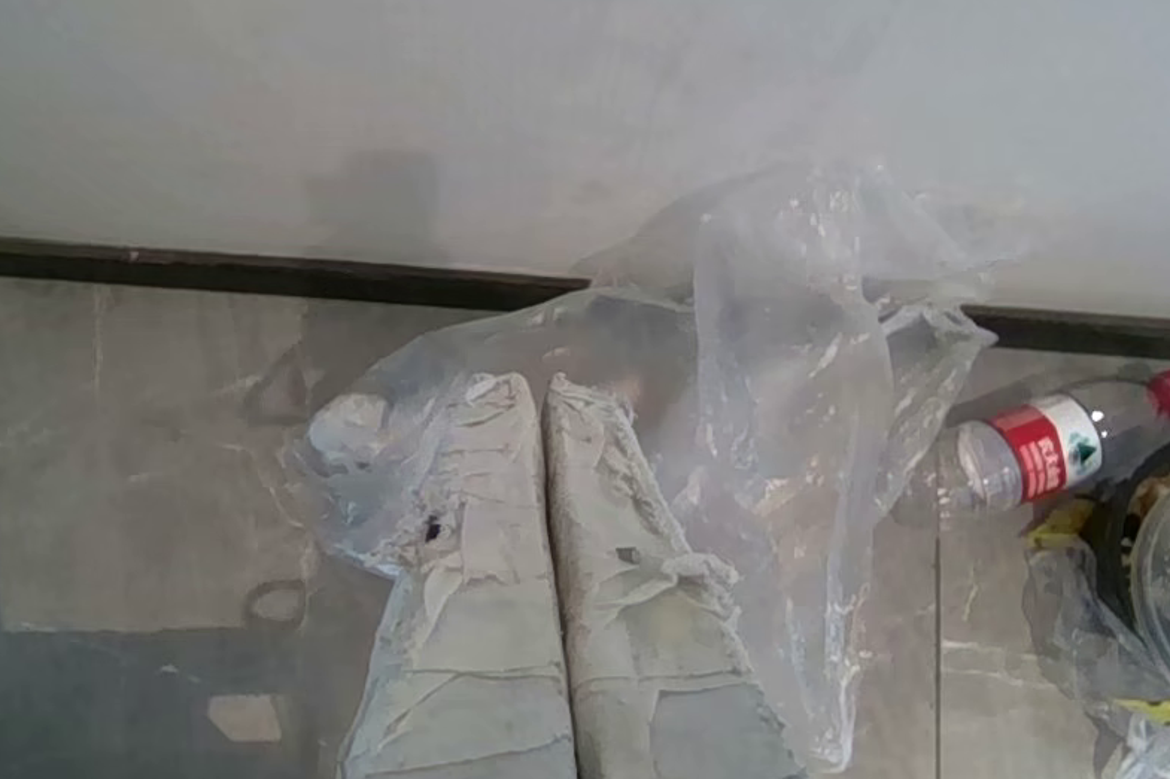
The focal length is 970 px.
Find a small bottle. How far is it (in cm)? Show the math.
Pixel: (1015, 458)
Edge pixels: (1053, 394), (1084, 481)
Apparent span = √((1084 - 1053)² + (481 - 394)²) = 92 px
Actual span ≈ 6.0 cm
Depth = focal length × actual span / apparent span = 970 × 6.0 / 92 = 63.3 cm
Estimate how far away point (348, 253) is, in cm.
67.9
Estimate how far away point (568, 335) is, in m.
0.684
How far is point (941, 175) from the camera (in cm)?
50.3
